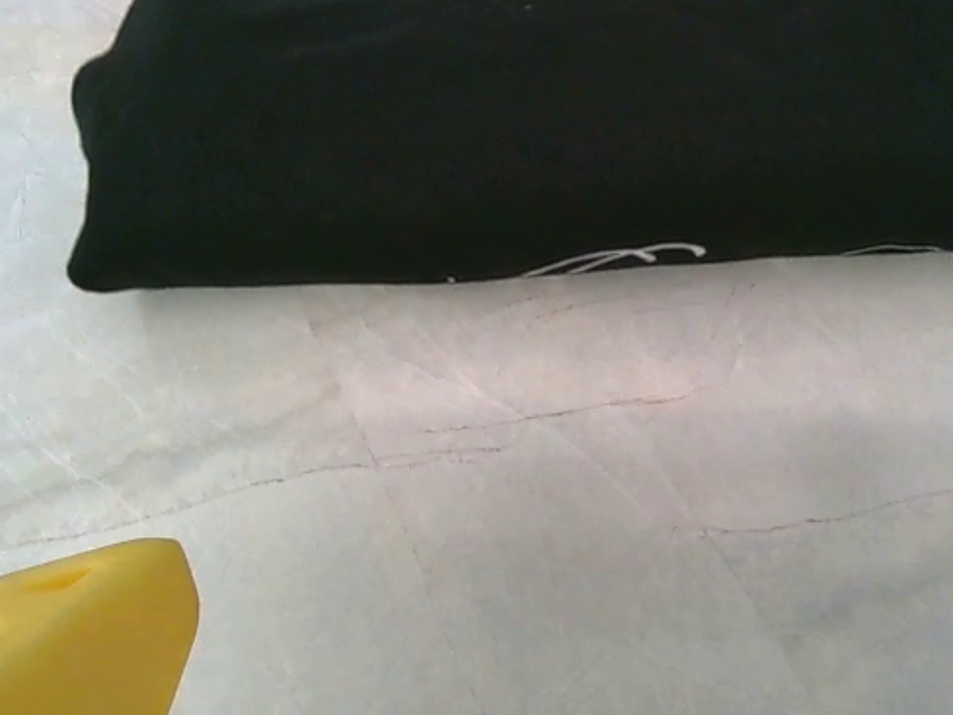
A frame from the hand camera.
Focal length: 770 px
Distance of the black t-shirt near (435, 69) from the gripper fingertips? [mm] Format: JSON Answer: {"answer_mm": 140}
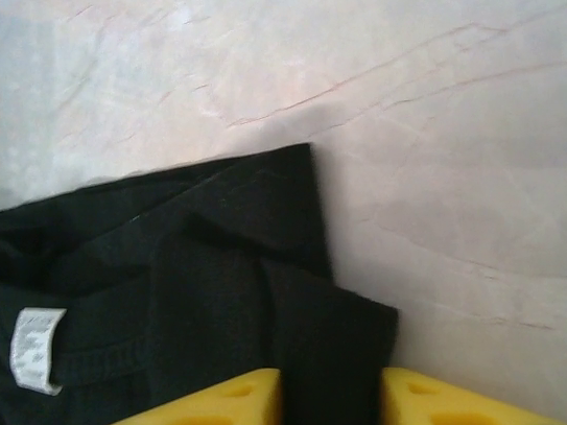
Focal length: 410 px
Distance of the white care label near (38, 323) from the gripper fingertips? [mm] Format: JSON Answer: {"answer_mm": 118}
